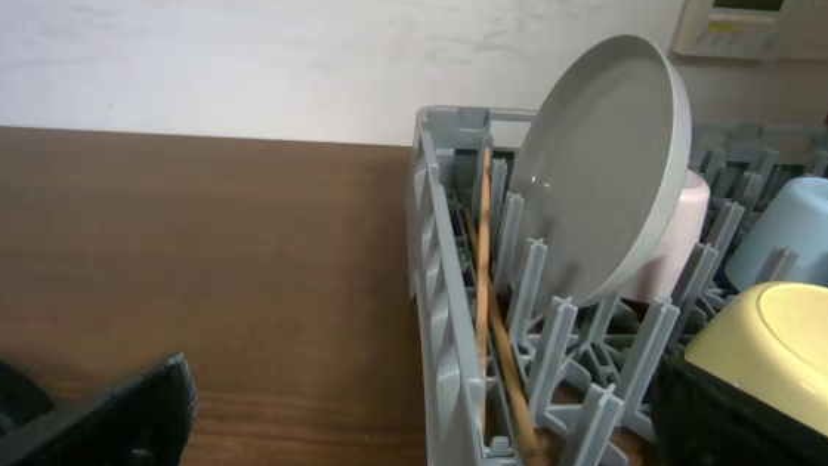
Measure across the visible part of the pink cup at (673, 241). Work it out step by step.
Actual size ≈ 9.2 cm
Endpoints: (640, 300), (706, 185)
Size in the image = √((706 − 640)² + (300 − 185)²) = 133 px
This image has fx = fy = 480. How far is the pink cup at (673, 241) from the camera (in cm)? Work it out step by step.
Distance = focal length × actual size ÷ size in the image = 480 × 9.2 ÷ 133 = 33.2 cm
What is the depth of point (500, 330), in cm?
31.5
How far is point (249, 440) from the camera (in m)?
0.26
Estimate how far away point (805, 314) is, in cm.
23.7
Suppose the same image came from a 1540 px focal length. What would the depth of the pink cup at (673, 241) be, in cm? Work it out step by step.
Distance = focal length × actual size ÷ size in the image = 1540 × 9.2 ÷ 133 = 106.5 cm
